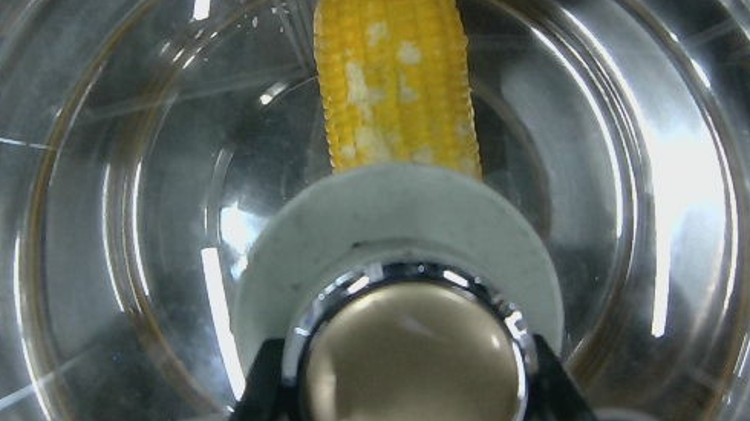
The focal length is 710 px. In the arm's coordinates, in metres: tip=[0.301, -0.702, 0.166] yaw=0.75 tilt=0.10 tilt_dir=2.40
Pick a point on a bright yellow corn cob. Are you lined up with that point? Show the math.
Bright yellow corn cob: pixel (391, 42)
Going straight down, the gripper lands at: (399, 374)
Gap right in the image ≈ 0.003 m
Gap up in the image ≈ 0.081 m
Image right, in the arm's axes = (cos(yaw), sin(yaw)) = (cos(0.75), sin(0.75)) = (0.732, 0.682)
Image up, in the arm's axes = (-sin(yaw), cos(yaw)) = (-0.682, 0.732)
Move = gap right × image right + gap up × image up = 0.003 × (0.732, 0.682) + 0.081 × (-0.682, 0.732) = (-0.053, 0.061) m
Goal = tip + move = (0.301, -0.702) + (-0.053, 0.061) = (0.248, -0.641) m
Length of the move = √((-0.053)² + 0.061²) = 0.081 m
Lined up (within 0.02 m)? 0.081 ≥ 0.02, so no
